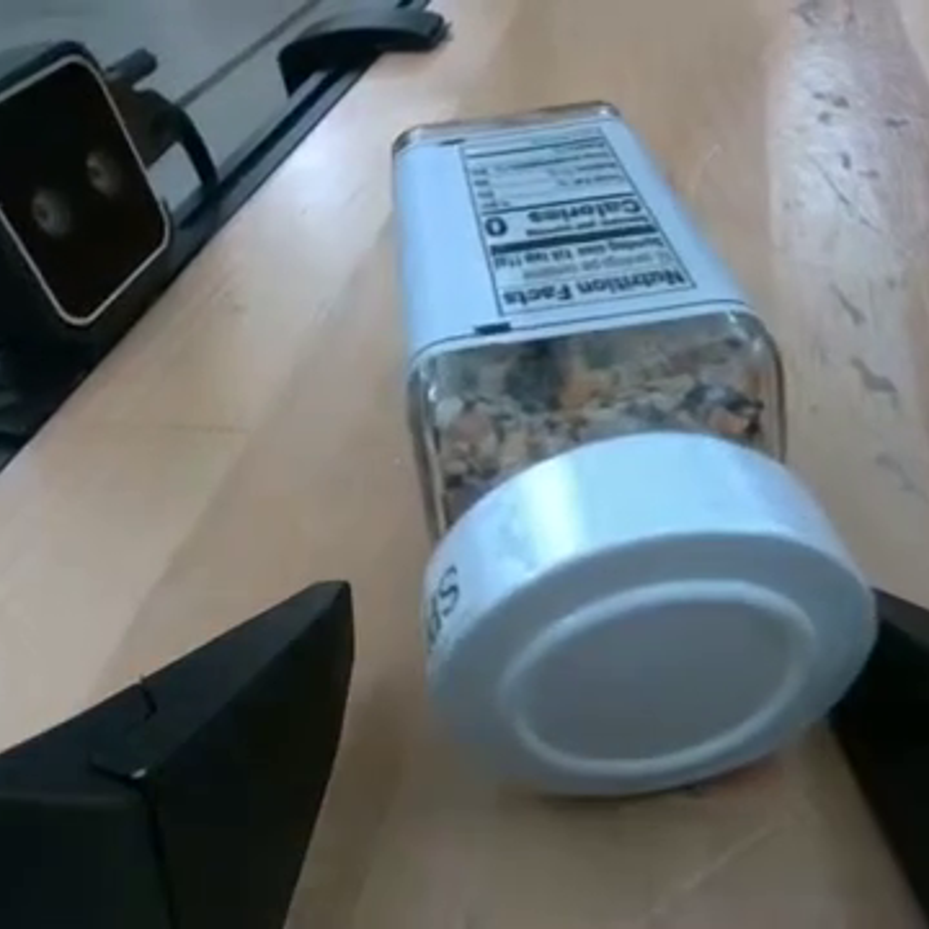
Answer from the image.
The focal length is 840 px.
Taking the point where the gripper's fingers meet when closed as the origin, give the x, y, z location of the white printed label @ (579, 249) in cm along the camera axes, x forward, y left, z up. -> (-0.6, 0.1, 4.6)
